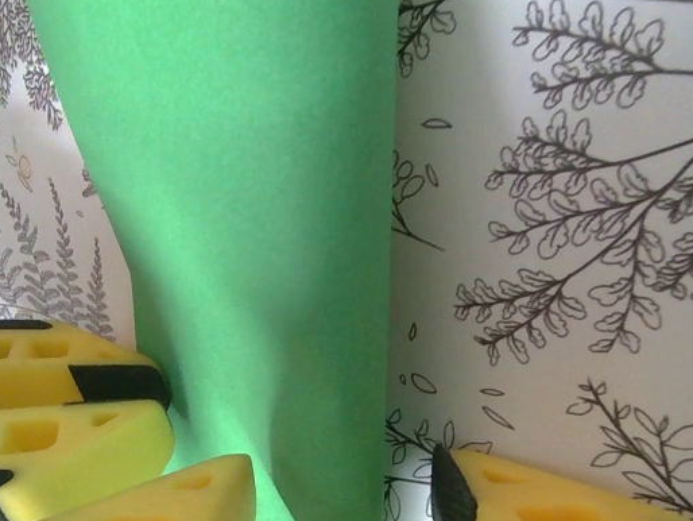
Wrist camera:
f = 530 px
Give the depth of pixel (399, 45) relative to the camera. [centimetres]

Approximately 8.5cm.

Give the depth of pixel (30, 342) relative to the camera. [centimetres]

About 13.8cm.

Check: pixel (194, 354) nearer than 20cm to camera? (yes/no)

yes

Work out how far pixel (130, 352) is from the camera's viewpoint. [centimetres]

I'd say 14.1cm.

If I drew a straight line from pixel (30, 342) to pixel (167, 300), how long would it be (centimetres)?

My estimate is 5.1cm.

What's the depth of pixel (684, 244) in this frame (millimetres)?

Roughly 67mm.

